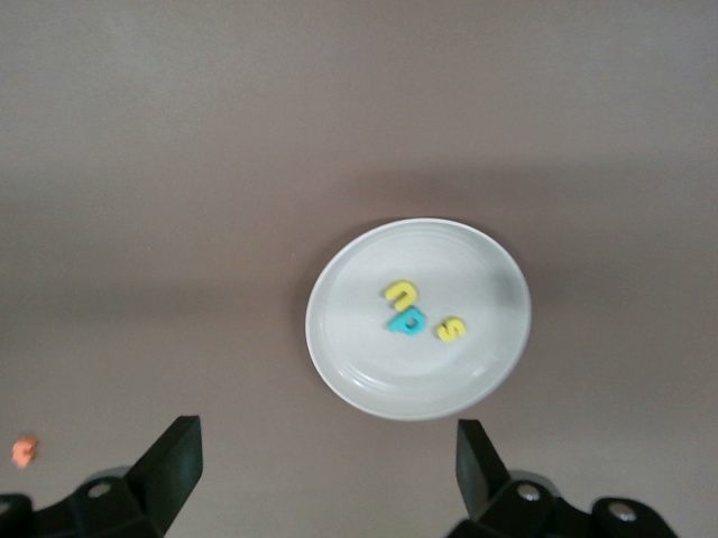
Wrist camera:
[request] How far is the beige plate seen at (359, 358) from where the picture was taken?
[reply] 41.2 centimetres, roughly.
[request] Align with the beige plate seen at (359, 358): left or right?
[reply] right
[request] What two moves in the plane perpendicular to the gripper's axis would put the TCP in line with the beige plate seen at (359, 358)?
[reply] Go 1.1 centimetres right and 5.2 centimetres down.
